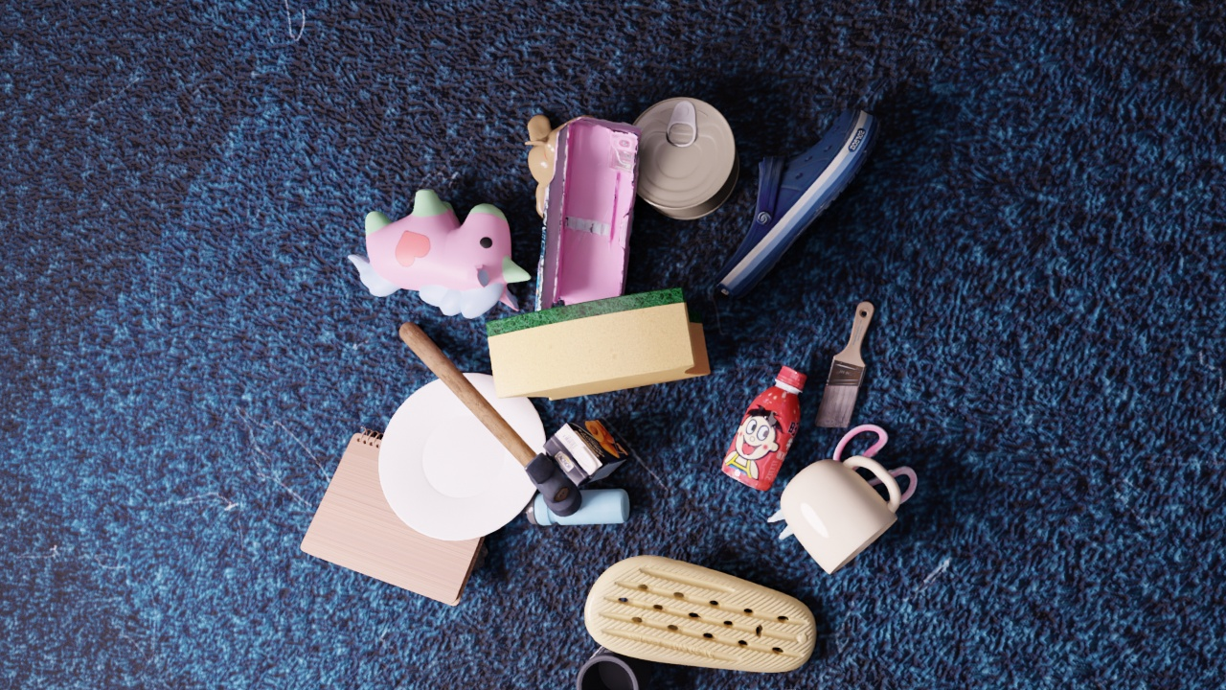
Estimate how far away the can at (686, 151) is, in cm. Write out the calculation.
Edge pixels: (686, 97), (686, 220)
Physical span ≈ 14.2 cm
Apparent span = 220 - 97 = 123 px
Focal length ≈ 880 px
Depth = focal length * physical span / apparent span = 880 * 14.2 / 123 = 101.6 cm
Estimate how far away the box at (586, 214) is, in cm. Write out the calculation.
Edge pixels: (595, 117), (579, 303)
Physical span ≈ 20.6 cm
Apparent span = sqrt((595 - 579)^2 + (303 - 117)^2) = 187 px
Depth = focal length * physical span / apparent span = 880 * 20.6 / 187 = 96.9 cm
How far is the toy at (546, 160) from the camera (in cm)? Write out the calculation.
Edge pixels: (574, 119), (543, 218)
Physical span ≈ 12.4 cm
Apparent span = sqrt((574 - 543)^2 + (218 - 119)^2) = 104 px
Depth = focal length * physical span / apparent span = 880 * 12.4 / 104 = 104.9 cm
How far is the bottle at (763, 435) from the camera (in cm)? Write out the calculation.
Edge pixels: (796, 370), (742, 483)
Physical span ≈ 14.0 cm
Apparent span = sqrt((796 - 742)^2 + (483 - 370)^2) = 125 px
Depth = focal length * physical span / apparent span = 880 * 14.0 / 125 = 98.6 cm
